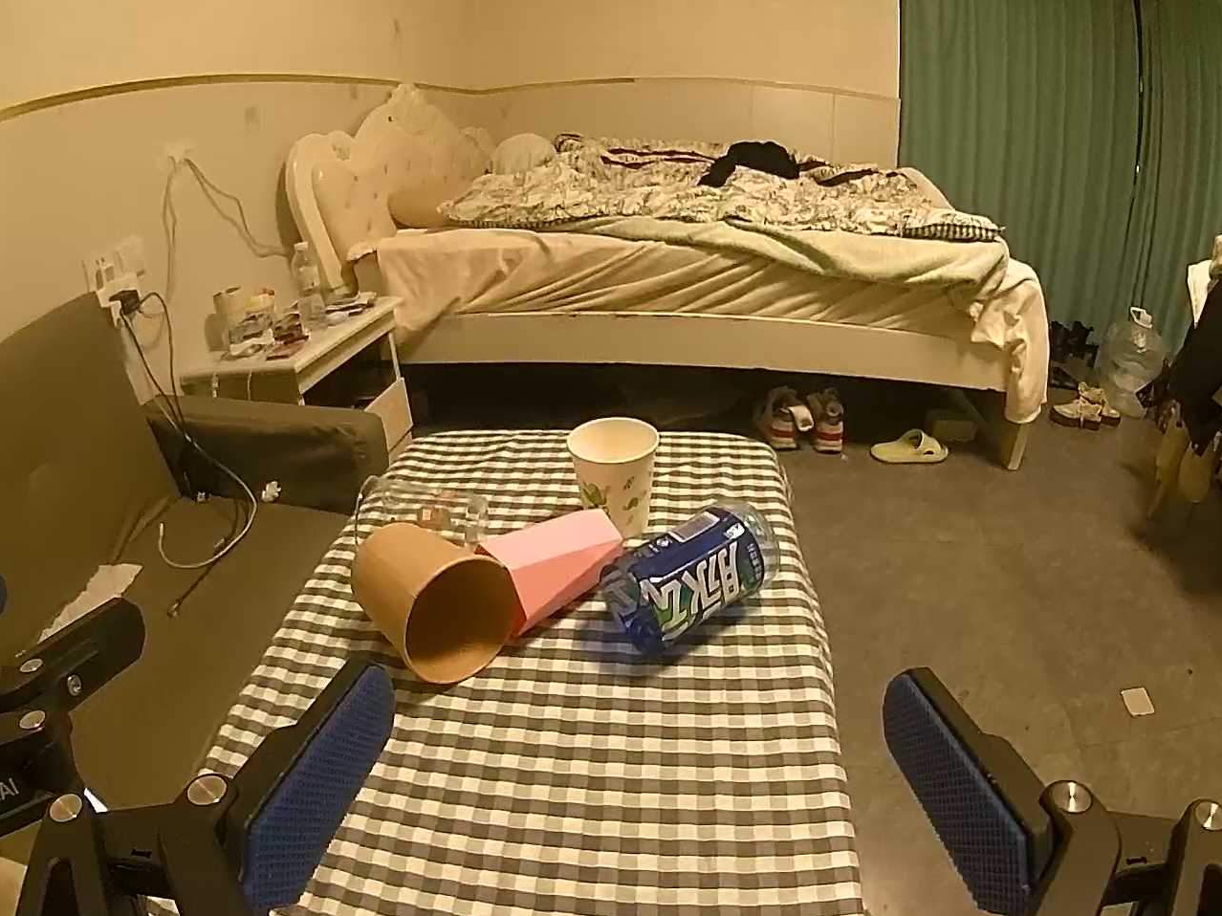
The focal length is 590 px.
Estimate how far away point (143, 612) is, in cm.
63.9
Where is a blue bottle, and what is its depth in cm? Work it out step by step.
Location: (681, 577)
Opposite edges: (666, 532), (719, 613)
Apparent size = sqrt((719 - 666)^2 + (613 - 532)^2) = 97 px
Real size ≈ 6.2 cm
Depth = focal length * real size / apparent size = 590 * 6.2 / 97 = 37.7 cm
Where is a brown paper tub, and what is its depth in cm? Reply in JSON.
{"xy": [447, 607], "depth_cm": 38.9}
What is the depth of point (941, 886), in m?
0.62
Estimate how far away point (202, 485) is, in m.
0.89
